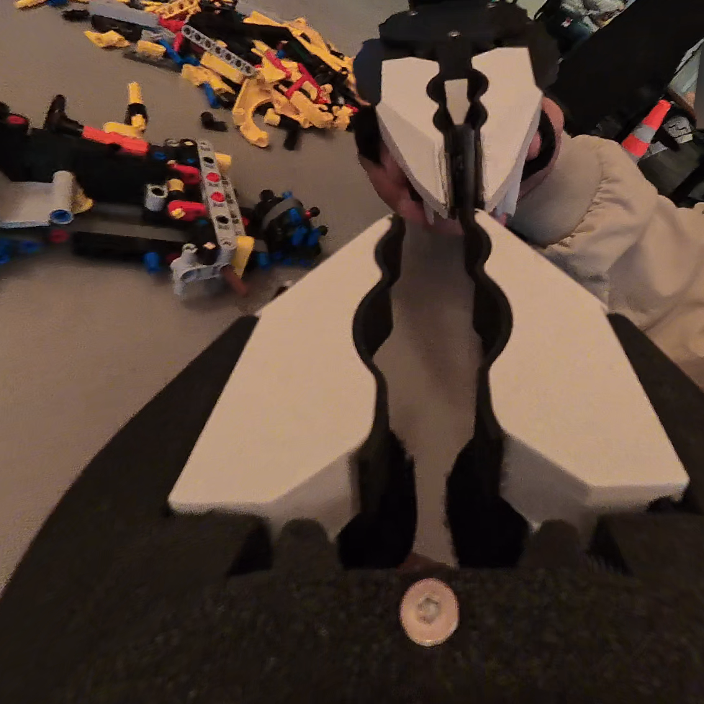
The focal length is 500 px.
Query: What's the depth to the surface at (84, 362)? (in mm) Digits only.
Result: 198
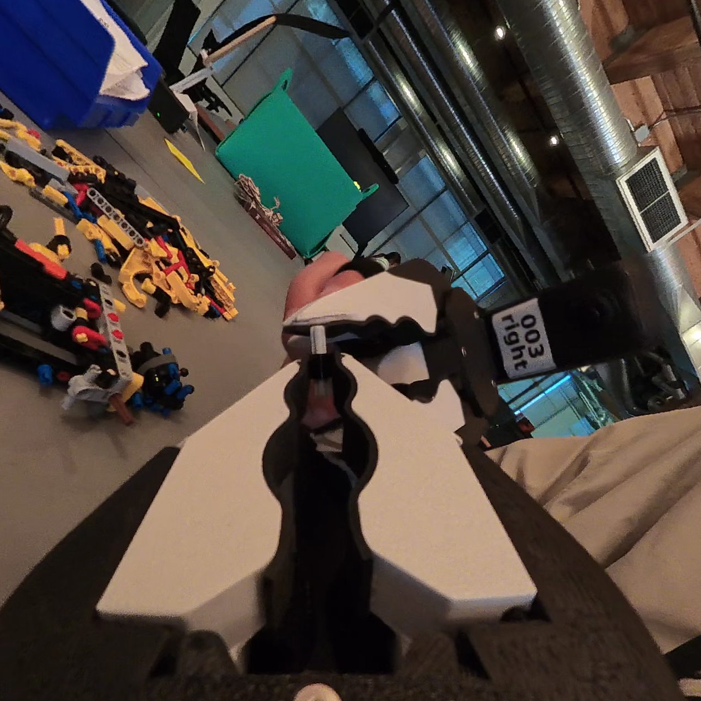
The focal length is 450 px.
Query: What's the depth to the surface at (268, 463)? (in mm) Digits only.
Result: 90
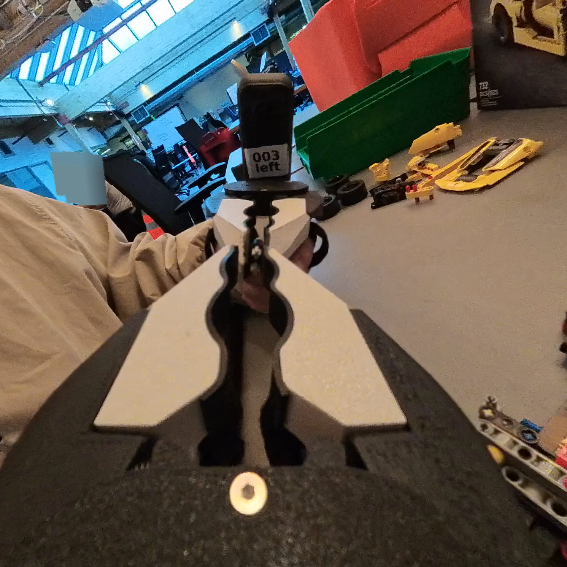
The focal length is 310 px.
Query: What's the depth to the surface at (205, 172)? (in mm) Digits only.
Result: 1582
